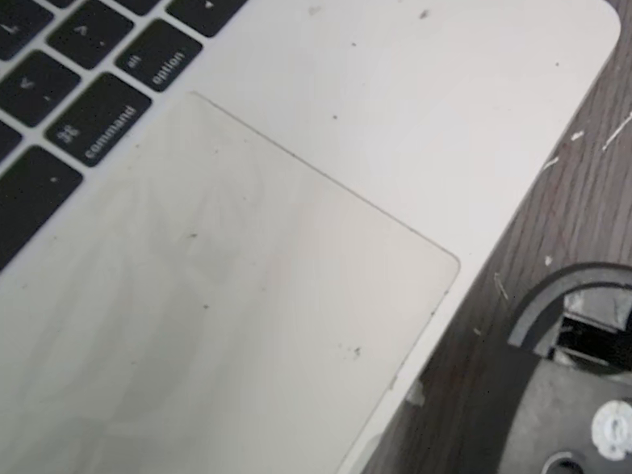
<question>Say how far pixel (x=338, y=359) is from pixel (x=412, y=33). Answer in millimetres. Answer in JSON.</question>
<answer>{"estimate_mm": 88}</answer>
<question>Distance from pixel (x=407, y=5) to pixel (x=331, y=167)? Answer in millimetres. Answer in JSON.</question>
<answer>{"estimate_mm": 52}</answer>
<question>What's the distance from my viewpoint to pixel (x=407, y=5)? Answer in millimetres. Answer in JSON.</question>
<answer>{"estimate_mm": 160}</answer>
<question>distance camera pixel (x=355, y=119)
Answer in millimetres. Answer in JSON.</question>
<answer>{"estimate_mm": 152}</answer>
